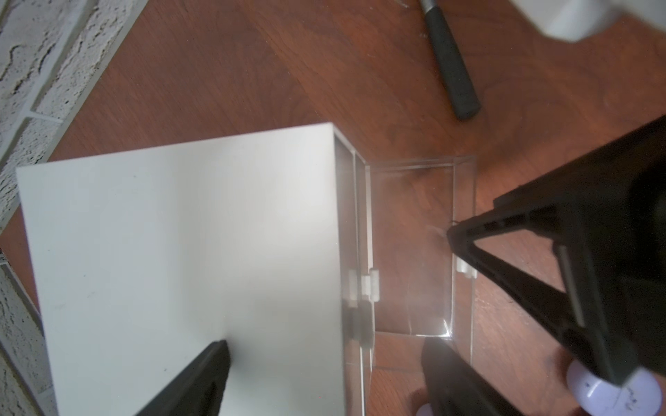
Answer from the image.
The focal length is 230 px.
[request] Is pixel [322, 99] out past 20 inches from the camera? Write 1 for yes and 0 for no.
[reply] 0
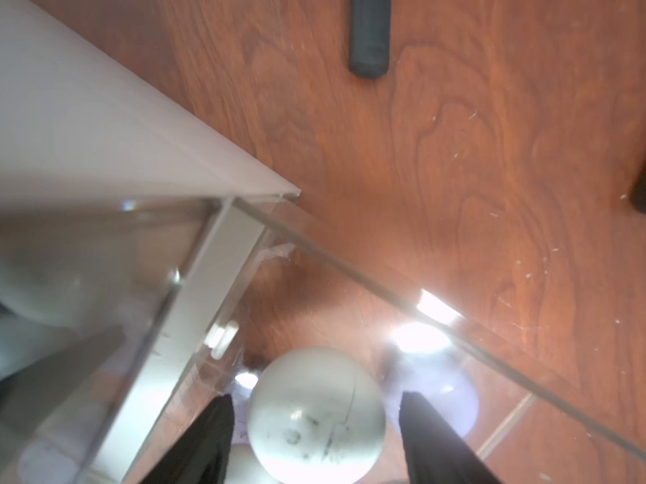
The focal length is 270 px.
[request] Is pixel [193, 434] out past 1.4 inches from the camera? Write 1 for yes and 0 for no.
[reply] 1
